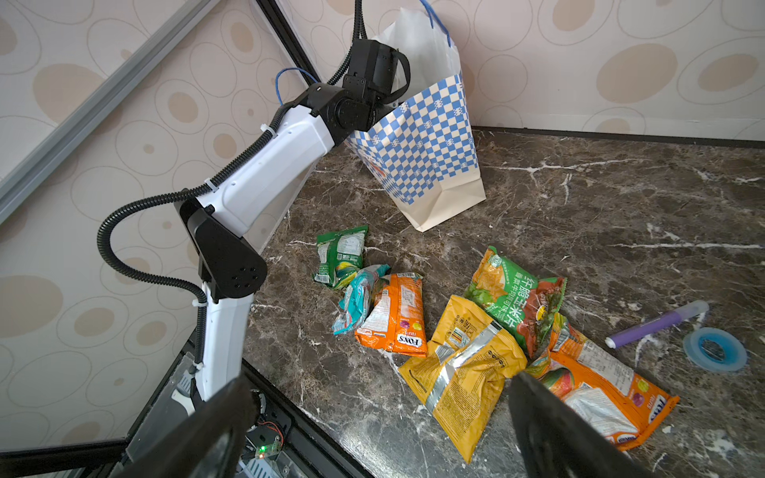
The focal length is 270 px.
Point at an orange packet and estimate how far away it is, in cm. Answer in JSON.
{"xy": [391, 331], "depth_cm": 47.3}
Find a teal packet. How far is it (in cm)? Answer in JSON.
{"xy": [359, 292], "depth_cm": 47.6}
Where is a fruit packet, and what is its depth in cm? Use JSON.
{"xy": [522, 299], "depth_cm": 42.8}
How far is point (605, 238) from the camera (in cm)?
46.1
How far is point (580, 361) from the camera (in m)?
0.363
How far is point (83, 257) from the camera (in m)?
0.517
